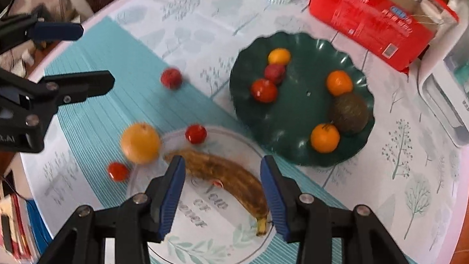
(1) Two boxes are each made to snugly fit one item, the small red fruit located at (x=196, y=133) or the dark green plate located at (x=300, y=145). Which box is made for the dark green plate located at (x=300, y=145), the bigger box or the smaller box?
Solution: The bigger box
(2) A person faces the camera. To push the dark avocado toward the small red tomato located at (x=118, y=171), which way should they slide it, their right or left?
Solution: Right
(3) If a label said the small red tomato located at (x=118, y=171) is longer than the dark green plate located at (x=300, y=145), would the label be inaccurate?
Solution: Yes
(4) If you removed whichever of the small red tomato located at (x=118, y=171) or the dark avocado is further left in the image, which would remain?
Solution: The dark avocado
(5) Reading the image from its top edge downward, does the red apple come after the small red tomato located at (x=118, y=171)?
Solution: No
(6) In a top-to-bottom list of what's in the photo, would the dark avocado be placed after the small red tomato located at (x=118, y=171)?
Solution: No
